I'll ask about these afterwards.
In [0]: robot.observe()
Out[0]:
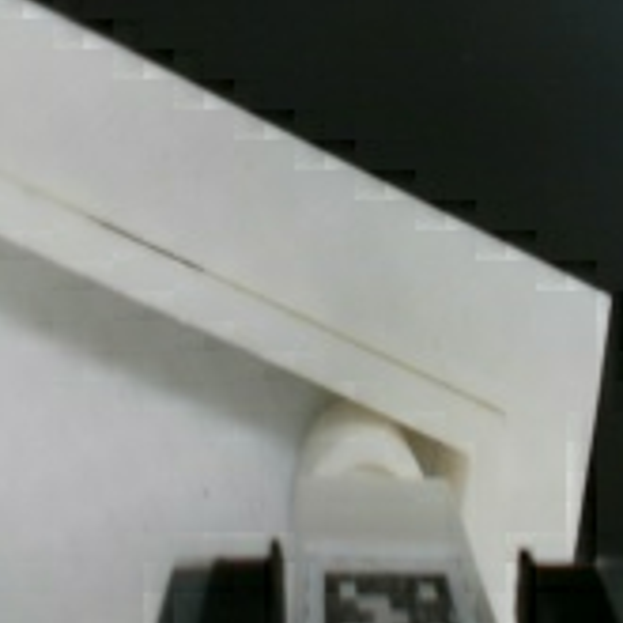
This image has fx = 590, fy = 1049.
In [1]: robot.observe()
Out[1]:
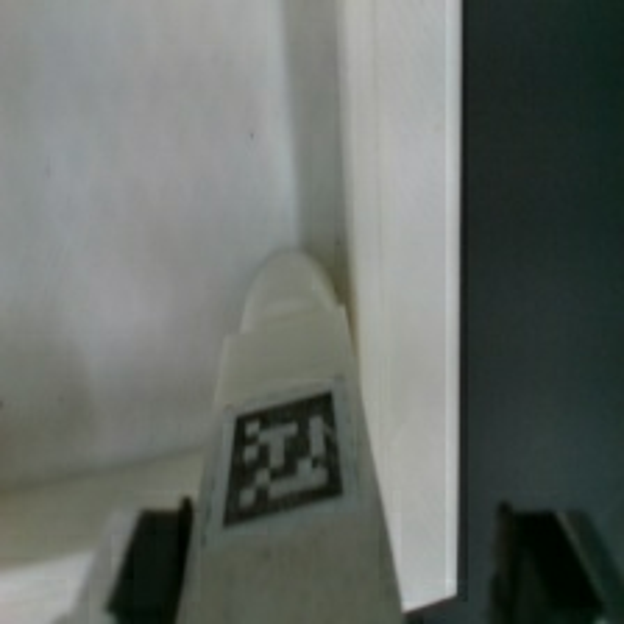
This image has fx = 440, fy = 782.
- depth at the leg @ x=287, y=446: 73mm.
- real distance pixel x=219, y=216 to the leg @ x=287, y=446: 70mm.
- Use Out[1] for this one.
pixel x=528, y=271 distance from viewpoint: 146mm.
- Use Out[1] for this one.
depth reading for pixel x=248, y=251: 135mm.
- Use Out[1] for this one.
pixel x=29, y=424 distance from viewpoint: 142mm.
